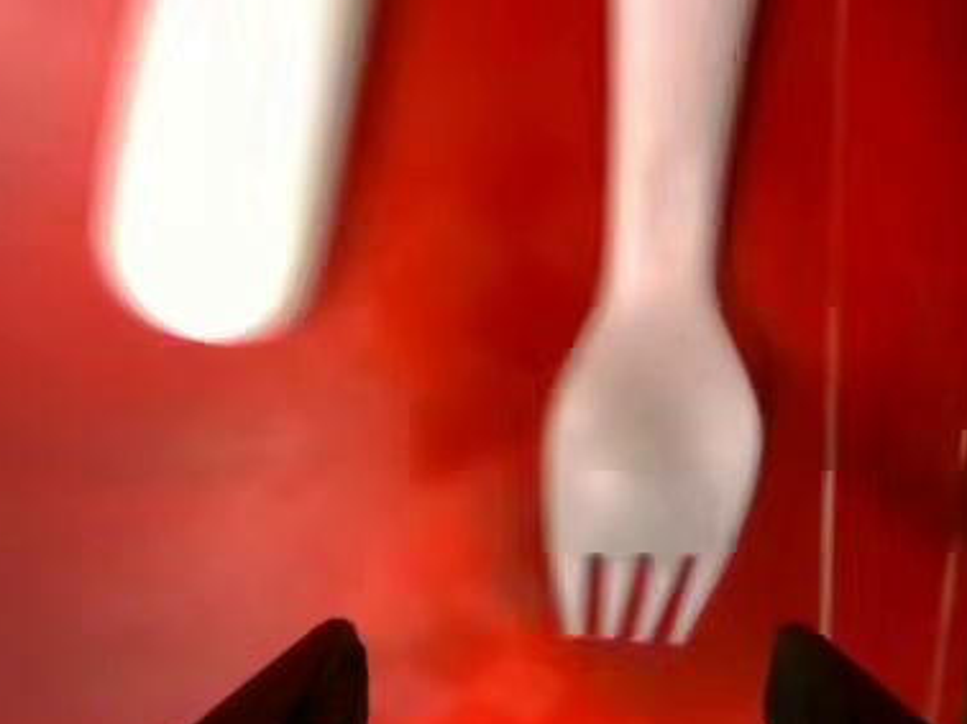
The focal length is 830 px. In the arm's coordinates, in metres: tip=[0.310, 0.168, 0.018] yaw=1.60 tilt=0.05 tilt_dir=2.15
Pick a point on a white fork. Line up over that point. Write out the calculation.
White fork: at (656, 413)
Where the gripper would land: (559, 550)
Offset right in the picture ≈ 0.013 m
Offset up in the picture ≈ 0.023 m
Picture right, in the arm's axes = (cos(yaw), sin(yaw)) = (cos(1.60), sin(1.60)) = (-0.029, 1.000)
Picture up, in the arm's axes = (-sin(yaw), cos(yaw)) = (-1.000, -0.029)
Move = offset right * picture right + offset up * picture up = 0.013 * (-0.029, 1.000) + 0.023 * (-1.000, -0.029) = (-0.023, 0.012) m
Target = tip + move = (0.310, 0.168) + (-0.023, 0.012) = (0.287, 0.180) m
Distance to move = sqrt((-0.023)^2 + 0.012^2) = 0.026 m
Already lined up (within 0.02 m)? 0.026 >= 0.02, so no
